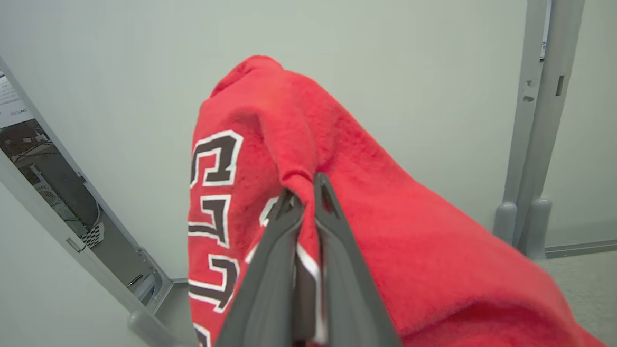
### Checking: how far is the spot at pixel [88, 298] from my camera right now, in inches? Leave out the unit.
17.7

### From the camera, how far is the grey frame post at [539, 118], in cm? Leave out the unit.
44.2

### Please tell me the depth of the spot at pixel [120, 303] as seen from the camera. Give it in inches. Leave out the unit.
20.1

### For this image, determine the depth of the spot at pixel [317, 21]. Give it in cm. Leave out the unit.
38.9

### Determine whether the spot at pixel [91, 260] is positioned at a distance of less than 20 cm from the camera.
no

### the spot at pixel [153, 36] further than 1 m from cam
no

